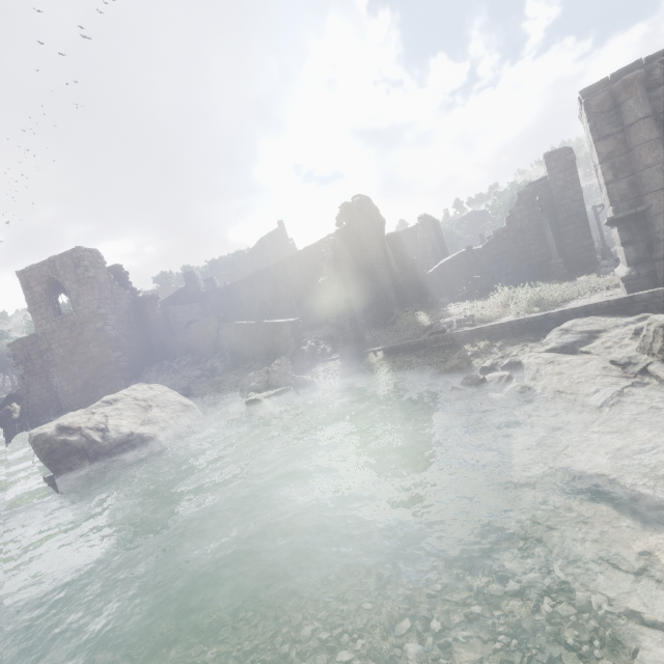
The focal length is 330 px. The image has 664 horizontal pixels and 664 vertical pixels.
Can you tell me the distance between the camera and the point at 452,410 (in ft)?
27.5

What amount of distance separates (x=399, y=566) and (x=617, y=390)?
16.5 ft

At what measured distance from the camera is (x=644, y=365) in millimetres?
6465

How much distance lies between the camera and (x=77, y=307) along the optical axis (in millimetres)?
24969

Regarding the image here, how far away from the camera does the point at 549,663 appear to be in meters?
3.51

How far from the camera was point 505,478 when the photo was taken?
604cm

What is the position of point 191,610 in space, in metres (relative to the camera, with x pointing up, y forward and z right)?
(-4.96, 5.91, -2.50)

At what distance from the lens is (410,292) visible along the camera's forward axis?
917 inches

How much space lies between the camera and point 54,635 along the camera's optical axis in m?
6.27

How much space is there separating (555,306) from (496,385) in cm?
513

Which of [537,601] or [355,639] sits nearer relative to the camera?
[537,601]

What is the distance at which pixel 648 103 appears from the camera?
8742 millimetres

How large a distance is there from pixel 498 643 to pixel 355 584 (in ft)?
7.26

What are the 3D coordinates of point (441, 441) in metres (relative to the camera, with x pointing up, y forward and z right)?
(-2.50, 7.59, 2.50)

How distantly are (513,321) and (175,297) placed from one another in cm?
3323

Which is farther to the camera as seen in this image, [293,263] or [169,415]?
[293,263]

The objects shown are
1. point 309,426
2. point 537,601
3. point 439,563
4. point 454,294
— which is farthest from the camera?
point 454,294

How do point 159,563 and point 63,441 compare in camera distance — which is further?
point 63,441

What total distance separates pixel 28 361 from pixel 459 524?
35319mm

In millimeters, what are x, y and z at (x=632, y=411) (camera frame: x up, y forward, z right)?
(-1327, 5551, 5022)

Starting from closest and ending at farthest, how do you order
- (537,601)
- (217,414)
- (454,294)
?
(537,601), (217,414), (454,294)

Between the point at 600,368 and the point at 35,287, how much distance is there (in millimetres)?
34077

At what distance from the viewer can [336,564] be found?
5.86m
